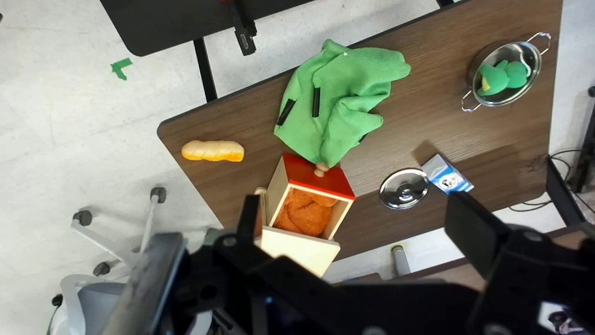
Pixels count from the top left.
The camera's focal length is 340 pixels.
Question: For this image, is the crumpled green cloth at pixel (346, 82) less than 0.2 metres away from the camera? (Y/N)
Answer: N

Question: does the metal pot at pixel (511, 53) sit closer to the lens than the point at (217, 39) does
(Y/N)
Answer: Y

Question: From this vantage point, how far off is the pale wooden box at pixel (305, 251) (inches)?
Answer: 23.4 inches.

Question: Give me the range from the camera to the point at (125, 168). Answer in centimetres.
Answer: Its depth is about 144.1 centimetres.

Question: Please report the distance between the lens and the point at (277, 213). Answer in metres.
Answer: Maybe 0.553 metres.

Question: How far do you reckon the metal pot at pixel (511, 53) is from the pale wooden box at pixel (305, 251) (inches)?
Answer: My estimate is 17.7 inches.

